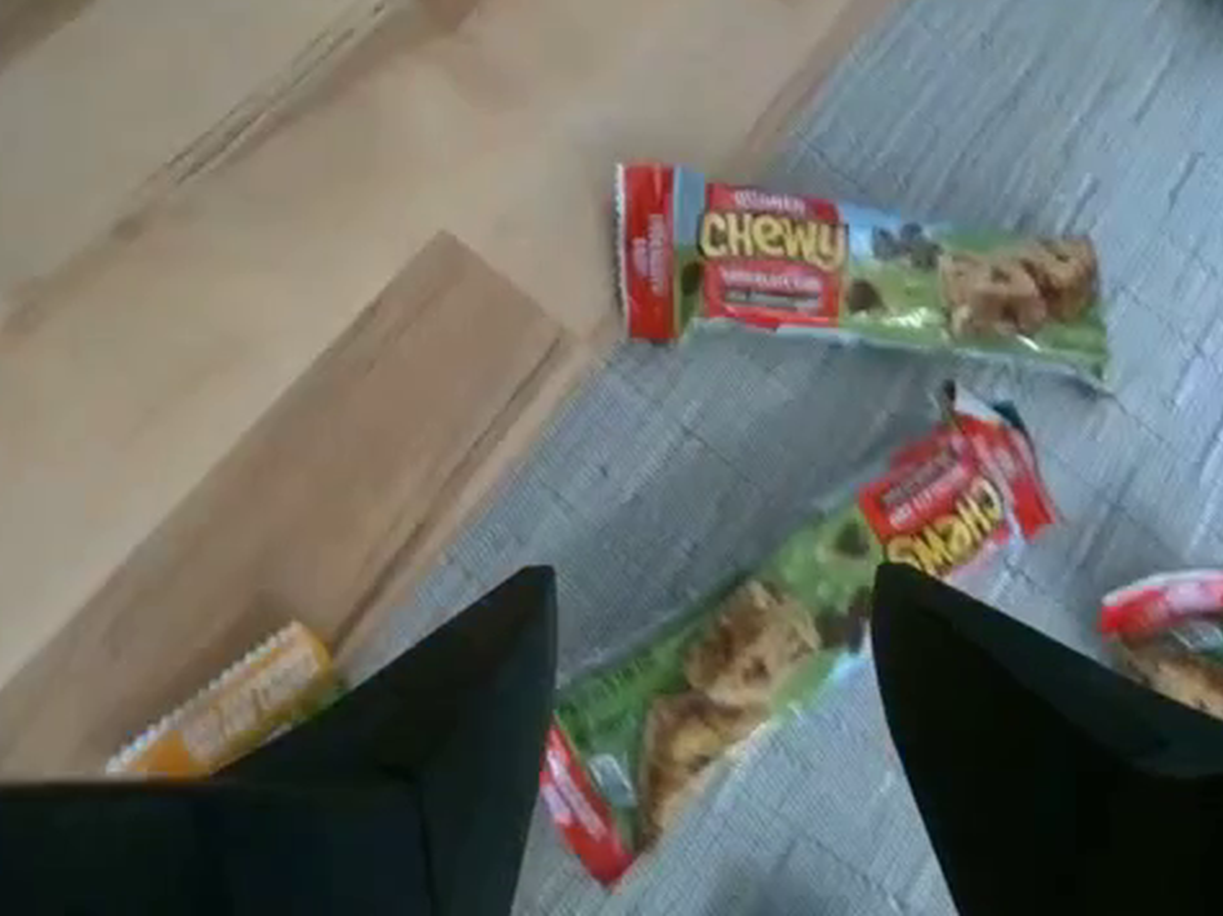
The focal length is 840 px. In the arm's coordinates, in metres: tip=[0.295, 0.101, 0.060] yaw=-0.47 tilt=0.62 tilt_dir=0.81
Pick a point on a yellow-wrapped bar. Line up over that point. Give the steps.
Yellow-wrapped bar: pixel (220, 705)
Where the gripper would land: (610, 617)
Gap right in the image ≈ -0.077 m
Gap up in the image ≈ -0.018 m
Image right, in the arm's axes = (cos(yaw), sin(yaw)) = (cos(-0.47), sin(-0.47)) = (0.892, -0.453)
Image up, in the arm's axes = (-sin(yaw), cos(yaw)) = (0.453, 0.892)
Move = gap right × image right + gap up × image up = -0.077 × (0.892, -0.453) + (-0.018) × (0.453, 0.892) = (-0.077, 0.019) m
Goal = tip + move = (0.295, 0.101) + (-0.077, 0.019) = (0.218, 0.120) m
Distance to move = √((-0.077)² + 0.019²) = 0.079 m
Lined up before moving (within 0.02 m)? 0.079 ≥ 0.02, so no
